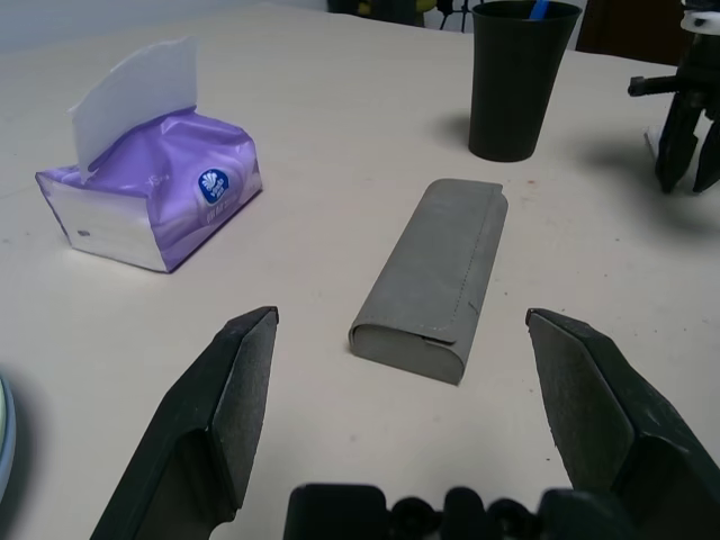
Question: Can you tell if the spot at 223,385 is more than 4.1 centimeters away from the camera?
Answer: Yes

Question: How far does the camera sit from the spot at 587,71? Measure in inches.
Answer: 22.6 inches

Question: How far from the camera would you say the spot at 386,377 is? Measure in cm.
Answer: 21.8 centimeters

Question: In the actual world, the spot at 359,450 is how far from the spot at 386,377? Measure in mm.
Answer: 40 millimeters

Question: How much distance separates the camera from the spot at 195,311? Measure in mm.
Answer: 260 millimeters

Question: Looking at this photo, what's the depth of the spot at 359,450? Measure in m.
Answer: 0.189 meters

